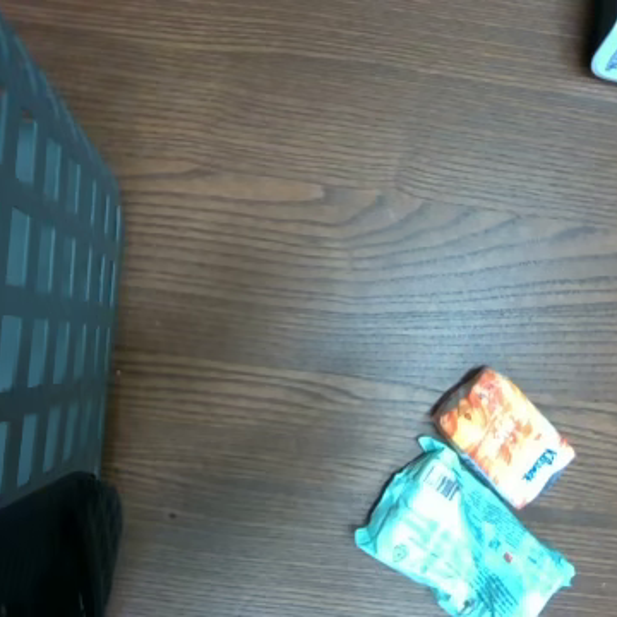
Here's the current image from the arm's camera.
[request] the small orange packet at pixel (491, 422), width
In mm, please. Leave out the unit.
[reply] 50
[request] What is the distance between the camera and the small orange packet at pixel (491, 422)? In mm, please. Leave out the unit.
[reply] 338
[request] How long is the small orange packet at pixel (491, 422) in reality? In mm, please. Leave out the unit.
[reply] 81
